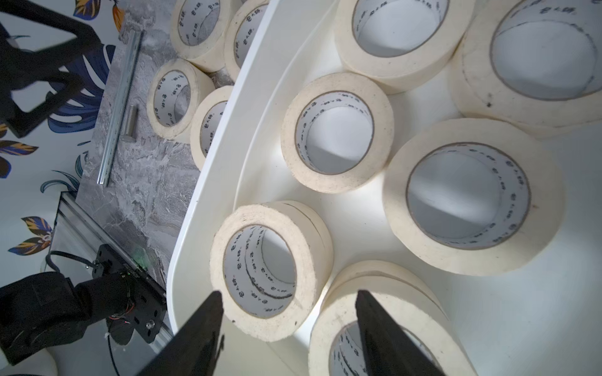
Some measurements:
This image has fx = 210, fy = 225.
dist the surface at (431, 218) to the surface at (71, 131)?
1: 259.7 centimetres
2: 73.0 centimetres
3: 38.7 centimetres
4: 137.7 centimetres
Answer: 2: 73.0 centimetres
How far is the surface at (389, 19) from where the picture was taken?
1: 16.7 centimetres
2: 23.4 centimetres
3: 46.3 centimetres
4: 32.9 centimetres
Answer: 2: 23.4 centimetres
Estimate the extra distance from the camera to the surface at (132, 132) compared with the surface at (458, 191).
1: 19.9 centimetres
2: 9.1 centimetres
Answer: 1: 19.9 centimetres
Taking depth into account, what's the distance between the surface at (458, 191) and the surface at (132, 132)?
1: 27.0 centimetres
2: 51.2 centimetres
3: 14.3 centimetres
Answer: 2: 51.2 centimetres
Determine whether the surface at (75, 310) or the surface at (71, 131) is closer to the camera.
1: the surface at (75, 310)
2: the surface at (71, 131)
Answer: 1: the surface at (75, 310)
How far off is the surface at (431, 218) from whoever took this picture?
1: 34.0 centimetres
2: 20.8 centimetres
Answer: 2: 20.8 centimetres
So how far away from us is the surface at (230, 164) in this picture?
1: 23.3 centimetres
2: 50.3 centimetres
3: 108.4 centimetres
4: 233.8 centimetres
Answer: 1: 23.3 centimetres
